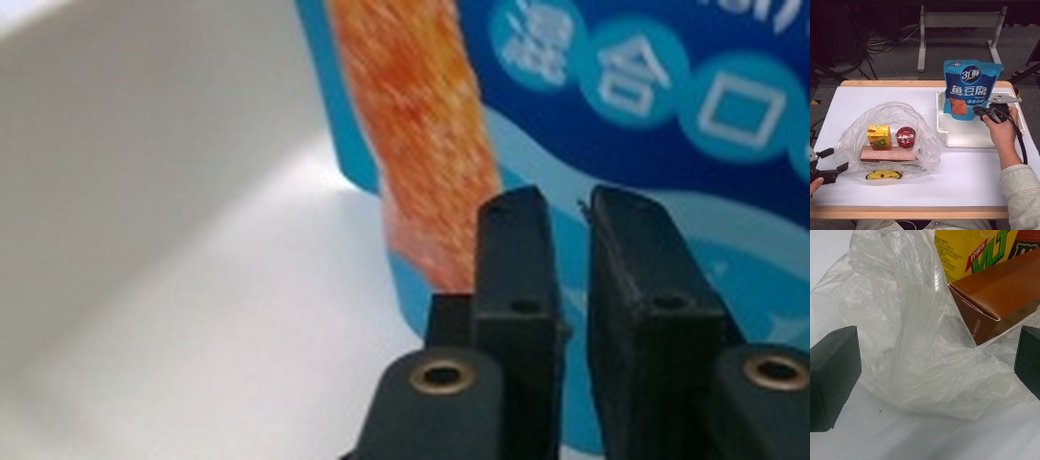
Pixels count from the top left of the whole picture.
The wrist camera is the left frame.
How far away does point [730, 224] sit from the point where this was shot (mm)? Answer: 99mm.
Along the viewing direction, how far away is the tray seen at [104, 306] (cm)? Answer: 21.4cm.
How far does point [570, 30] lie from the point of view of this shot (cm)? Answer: 10.8cm.
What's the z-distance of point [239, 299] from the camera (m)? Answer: 0.216m.
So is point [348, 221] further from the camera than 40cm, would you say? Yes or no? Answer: No.
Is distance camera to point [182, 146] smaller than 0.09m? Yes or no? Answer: No.
